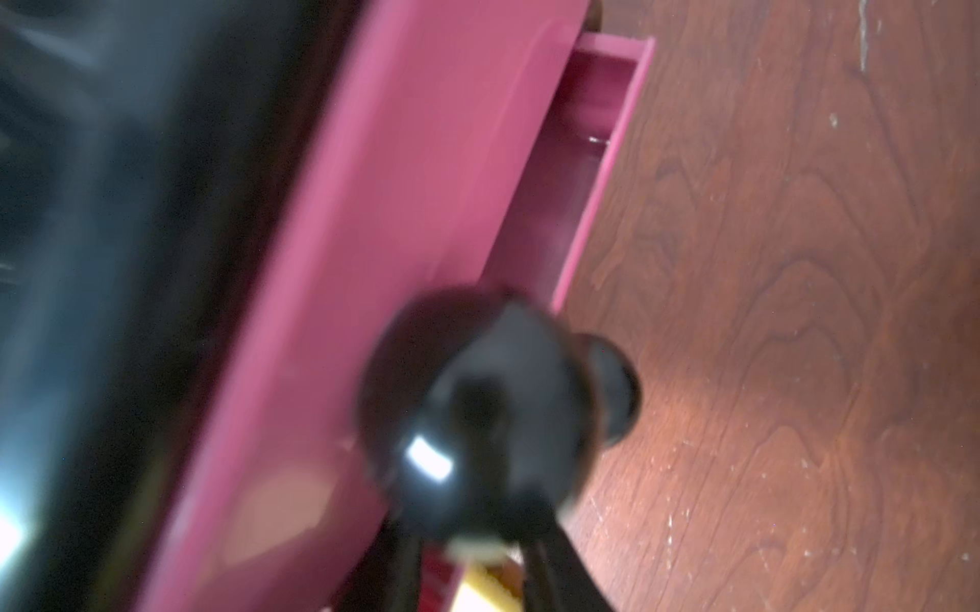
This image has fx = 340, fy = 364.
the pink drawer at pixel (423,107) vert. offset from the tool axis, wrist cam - up 8.9 cm
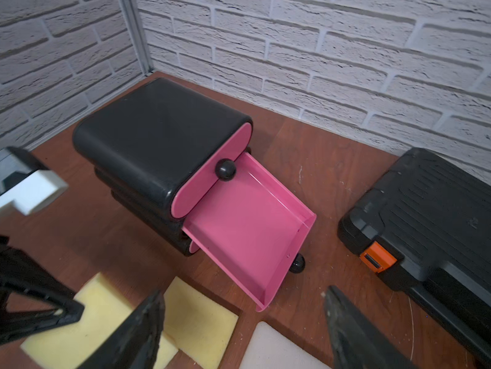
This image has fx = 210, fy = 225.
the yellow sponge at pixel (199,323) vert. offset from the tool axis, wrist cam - down 21.6 cm
